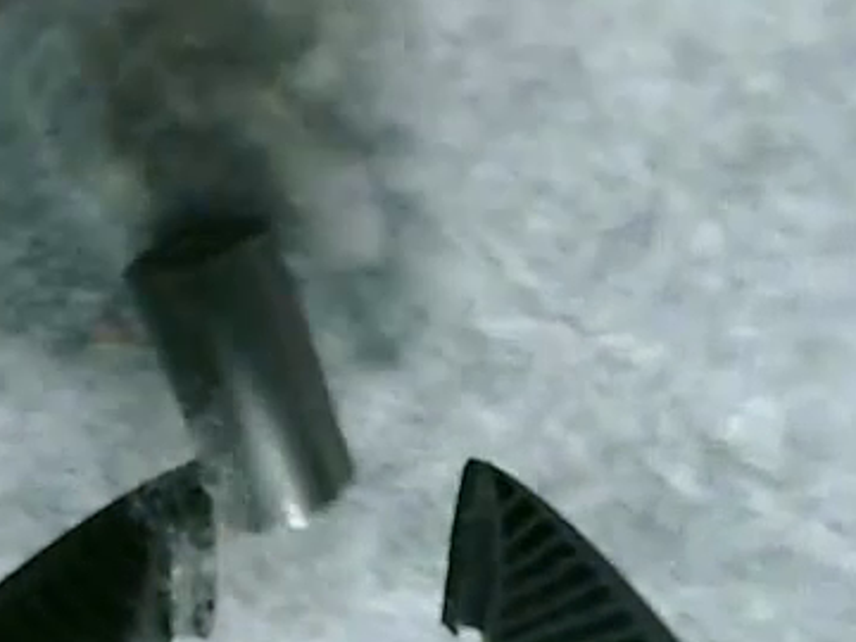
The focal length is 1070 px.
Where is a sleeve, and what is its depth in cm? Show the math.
Position in the image: (246, 369)
Edge pixels: (186, 224), (307, 519)
Size in pixels = sqrt((307 - 186)^2 + (519 - 224)^2) = 319 px
True size: about 3.8 cm
Depth = focal length * true size / size in pixels = 1070 * 3.8 / 319 = 12.7 cm
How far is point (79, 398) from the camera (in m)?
0.134
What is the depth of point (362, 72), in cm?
13.0
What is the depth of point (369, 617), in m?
0.149
